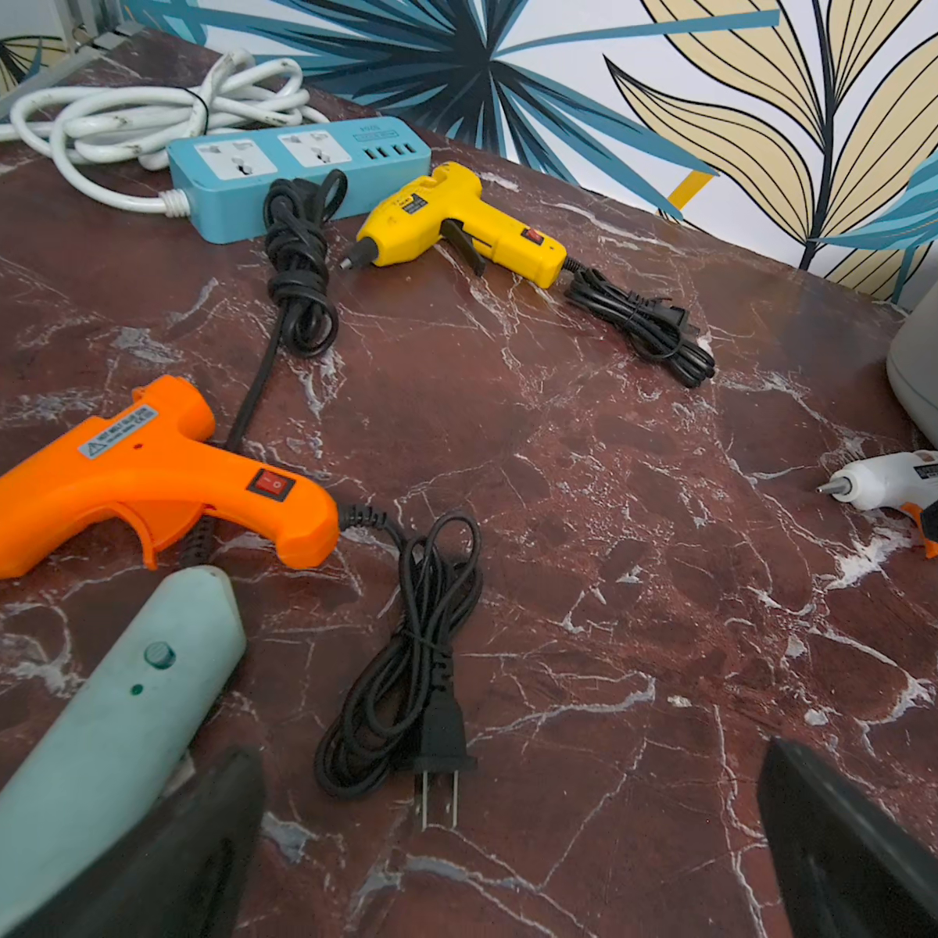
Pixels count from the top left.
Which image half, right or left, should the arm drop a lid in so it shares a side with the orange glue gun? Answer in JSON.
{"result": "left"}
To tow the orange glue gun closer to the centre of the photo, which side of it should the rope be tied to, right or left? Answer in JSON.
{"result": "right"}
